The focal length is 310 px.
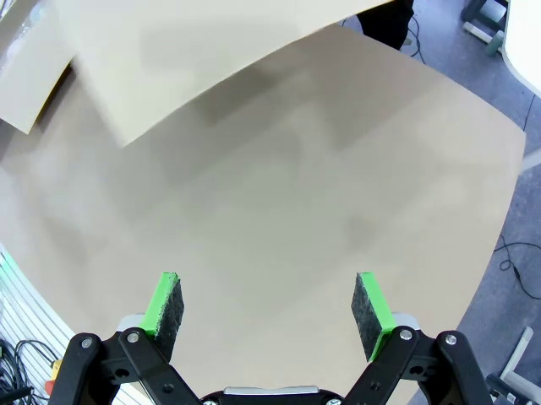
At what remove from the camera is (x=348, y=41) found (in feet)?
1.245

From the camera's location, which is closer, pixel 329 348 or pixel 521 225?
pixel 329 348

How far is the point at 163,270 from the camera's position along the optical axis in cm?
36.8

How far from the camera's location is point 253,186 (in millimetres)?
368

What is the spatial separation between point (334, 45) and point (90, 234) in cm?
44.4

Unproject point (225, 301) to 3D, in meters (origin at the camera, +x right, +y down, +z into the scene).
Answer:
(-0.055, 0.112, 0.352)

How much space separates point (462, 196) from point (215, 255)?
316mm

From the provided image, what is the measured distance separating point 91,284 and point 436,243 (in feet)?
1.530

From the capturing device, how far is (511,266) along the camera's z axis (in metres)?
0.859

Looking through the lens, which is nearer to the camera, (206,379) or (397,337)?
(397,337)

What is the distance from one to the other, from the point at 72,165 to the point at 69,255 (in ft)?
0.458

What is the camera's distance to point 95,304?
376 mm

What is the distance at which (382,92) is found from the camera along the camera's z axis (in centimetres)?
36.2

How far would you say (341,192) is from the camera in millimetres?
352

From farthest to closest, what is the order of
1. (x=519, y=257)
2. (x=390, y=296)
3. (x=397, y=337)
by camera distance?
(x=519, y=257)
(x=390, y=296)
(x=397, y=337)

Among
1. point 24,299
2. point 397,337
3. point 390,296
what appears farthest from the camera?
point 24,299

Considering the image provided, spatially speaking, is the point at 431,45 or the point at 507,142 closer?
the point at 507,142

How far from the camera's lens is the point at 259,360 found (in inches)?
13.22

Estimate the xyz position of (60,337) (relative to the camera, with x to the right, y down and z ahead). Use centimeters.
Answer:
(-37.6, 23.2, 41.8)

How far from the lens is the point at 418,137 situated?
0.348 m

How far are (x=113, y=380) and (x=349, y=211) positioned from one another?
12.02 inches

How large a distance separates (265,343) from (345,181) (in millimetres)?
215

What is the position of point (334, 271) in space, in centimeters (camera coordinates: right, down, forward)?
(7.3, 7.2, 34.0)
